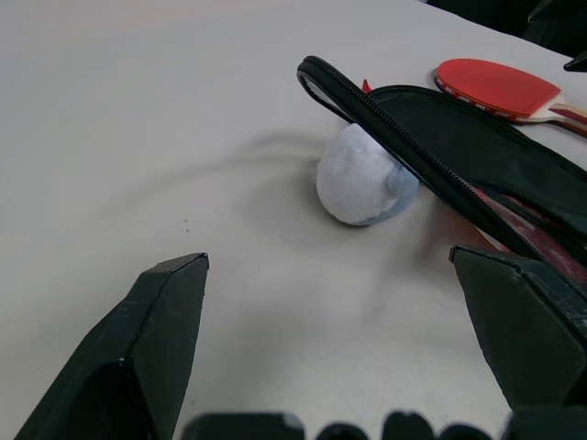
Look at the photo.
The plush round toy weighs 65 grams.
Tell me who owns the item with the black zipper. The photo can't show who owns it.
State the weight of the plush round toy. 65 grams
How far apart are pixel (299,234) and the whitish fuzzy ball seen at (361,178) in real space, point to point in cm? Straight line: 5.3cm.
Find the distance between the whitish fuzzy ball seen at (361,178) and the camera. Measure in cm. Around 18.6cm.
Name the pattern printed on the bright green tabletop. The tabletop is whitish and plain, not green.
In this picture, how far from the camera is pixel (360,368) in cm? 16.6cm.
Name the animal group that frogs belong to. Frogs are amphibians.
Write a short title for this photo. Tabletop Play Gear Up Close
